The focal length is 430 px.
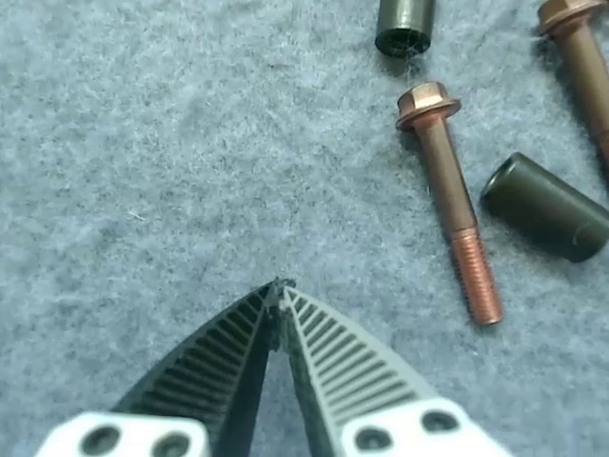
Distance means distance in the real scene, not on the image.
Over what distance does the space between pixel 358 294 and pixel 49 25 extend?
0.476 ft

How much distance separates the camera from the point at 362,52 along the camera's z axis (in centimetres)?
14.6

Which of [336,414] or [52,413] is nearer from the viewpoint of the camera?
[336,414]

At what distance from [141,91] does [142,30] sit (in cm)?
2.2

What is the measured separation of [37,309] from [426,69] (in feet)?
0.501

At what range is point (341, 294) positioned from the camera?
0.454 feet

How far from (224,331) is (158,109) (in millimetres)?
84

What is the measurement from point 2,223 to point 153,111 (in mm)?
64

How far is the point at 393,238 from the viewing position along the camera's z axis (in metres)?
0.139

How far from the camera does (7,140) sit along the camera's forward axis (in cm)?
15.0

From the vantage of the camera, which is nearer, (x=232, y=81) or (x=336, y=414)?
(x=336, y=414)

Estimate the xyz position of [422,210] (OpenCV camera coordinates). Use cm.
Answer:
(3.8, -0.6, 13.9)

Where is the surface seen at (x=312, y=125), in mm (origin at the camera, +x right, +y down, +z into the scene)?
(3, -35, 145)

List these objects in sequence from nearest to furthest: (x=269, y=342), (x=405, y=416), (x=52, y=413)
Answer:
(x=405, y=416), (x=269, y=342), (x=52, y=413)

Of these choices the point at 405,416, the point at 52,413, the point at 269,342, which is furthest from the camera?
the point at 52,413

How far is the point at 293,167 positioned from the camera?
143mm

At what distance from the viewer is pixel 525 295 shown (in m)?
0.135

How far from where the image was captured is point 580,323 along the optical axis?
0.133m

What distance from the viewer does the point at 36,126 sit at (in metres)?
0.150

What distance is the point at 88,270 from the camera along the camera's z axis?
144 millimetres

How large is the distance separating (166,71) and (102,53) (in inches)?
0.97

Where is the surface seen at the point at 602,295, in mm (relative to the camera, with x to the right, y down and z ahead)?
(93, 21, 134)

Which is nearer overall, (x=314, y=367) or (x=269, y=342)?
(x=314, y=367)
